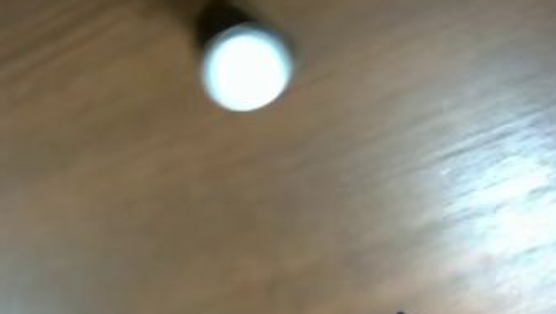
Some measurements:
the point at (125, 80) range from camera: 0.308 meters.
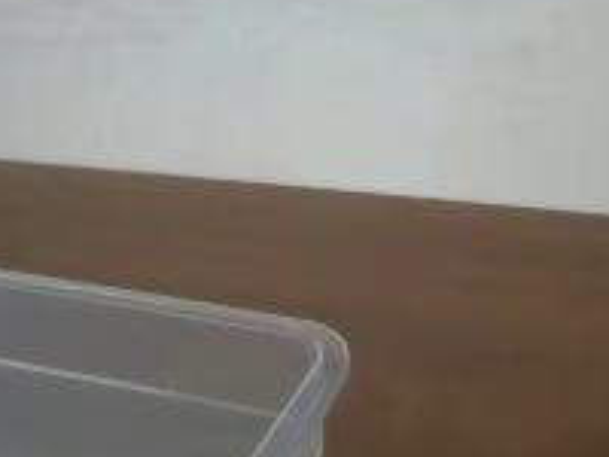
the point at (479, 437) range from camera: 0.406 meters.
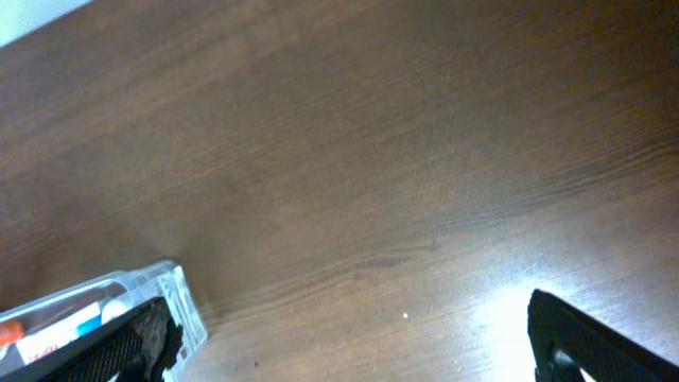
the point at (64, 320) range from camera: 0.397 meters.
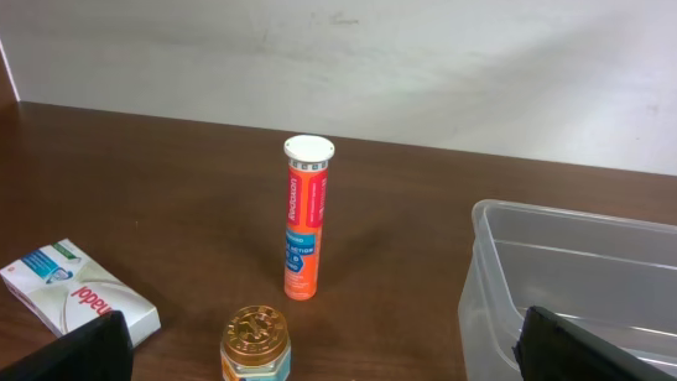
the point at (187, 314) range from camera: 0.309 meters.
